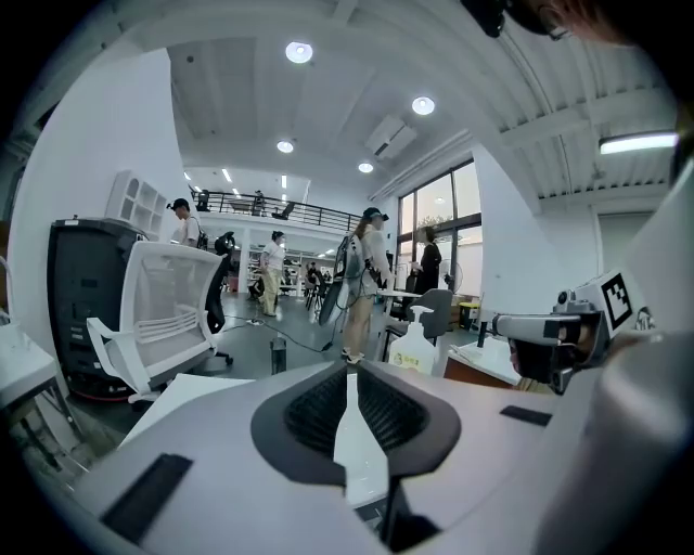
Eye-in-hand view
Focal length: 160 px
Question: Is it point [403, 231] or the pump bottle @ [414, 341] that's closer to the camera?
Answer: Pretty sure it's the pump bottle @ [414, 341].

